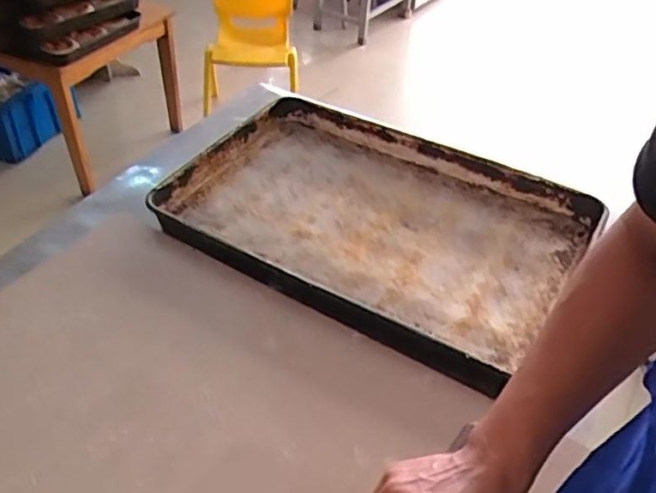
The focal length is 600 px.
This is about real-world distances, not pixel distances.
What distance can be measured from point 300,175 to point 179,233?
253mm

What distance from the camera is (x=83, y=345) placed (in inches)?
28.84

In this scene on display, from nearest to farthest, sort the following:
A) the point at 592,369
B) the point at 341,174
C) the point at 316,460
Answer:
the point at 592,369, the point at 316,460, the point at 341,174

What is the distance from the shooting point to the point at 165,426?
659 millimetres

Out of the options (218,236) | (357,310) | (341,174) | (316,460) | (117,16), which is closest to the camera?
(316,460)

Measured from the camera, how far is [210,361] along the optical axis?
2.367ft

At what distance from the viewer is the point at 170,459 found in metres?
0.635

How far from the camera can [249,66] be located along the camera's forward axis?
2.447 metres

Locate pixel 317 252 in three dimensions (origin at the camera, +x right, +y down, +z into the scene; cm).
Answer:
(-1.6, 0.8, 89.8)

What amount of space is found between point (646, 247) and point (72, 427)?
0.593 metres

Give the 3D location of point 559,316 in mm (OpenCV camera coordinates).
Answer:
(191, 58, 506)

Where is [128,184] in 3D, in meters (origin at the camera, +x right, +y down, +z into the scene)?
(-0.347, -0.108, 1.040)

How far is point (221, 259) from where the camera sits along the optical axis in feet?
2.780

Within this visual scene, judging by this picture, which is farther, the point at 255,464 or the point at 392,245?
the point at 392,245

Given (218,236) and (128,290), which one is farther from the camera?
(218,236)

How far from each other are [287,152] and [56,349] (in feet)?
1.759

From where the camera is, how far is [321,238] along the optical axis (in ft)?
3.010

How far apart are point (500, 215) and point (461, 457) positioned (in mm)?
557

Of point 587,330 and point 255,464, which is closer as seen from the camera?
point 587,330

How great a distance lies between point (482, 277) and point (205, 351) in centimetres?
40.4

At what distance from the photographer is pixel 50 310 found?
760mm

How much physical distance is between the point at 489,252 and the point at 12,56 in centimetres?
181.5

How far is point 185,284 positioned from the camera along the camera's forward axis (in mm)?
804
